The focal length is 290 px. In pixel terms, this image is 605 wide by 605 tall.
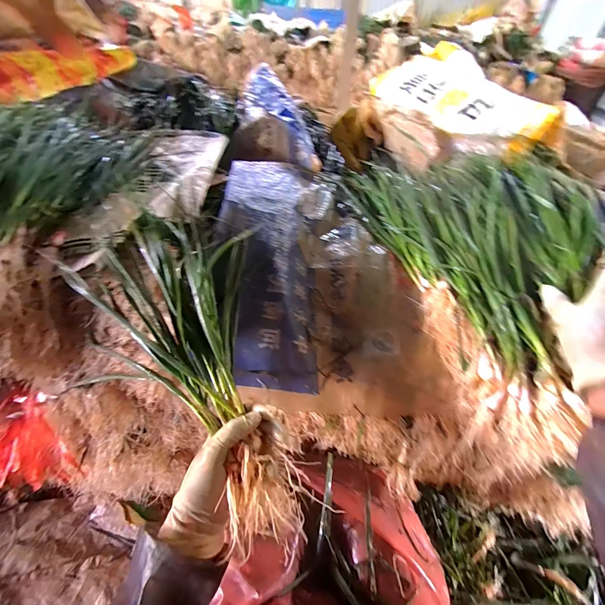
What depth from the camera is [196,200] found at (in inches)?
20.61

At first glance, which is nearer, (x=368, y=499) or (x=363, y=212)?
(x=368, y=499)

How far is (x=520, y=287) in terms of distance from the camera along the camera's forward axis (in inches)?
15.52

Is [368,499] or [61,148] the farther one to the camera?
[61,148]

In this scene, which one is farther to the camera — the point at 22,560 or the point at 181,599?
the point at 22,560

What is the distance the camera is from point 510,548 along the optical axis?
728 millimetres

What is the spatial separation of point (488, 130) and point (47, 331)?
960mm

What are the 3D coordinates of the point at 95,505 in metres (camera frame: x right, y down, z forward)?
(-0.546, 0.534, 0.773)

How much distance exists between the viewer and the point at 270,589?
1.323ft

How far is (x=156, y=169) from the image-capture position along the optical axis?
67.4 cm

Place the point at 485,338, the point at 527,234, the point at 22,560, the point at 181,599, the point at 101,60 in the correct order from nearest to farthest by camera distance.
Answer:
1. the point at 181,599
2. the point at 485,338
3. the point at 527,234
4. the point at 22,560
5. the point at 101,60

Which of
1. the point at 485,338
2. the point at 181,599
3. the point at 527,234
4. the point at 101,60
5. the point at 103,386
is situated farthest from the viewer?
the point at 101,60

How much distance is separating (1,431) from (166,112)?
0.930 meters

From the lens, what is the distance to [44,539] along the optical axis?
2.344 ft

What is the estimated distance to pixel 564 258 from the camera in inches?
15.80

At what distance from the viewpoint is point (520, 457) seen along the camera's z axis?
365mm

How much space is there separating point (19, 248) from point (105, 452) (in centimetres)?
41.0

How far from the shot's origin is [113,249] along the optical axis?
17.68 inches

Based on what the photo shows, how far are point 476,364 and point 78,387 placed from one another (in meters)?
0.631

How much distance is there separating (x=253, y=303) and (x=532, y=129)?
69.3 centimetres

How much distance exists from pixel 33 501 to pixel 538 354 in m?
1.171

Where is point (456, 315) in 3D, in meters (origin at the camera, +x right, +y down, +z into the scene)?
(0.230, 0.020, 0.438)

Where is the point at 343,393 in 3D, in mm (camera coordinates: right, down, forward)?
(63, 138, 445)
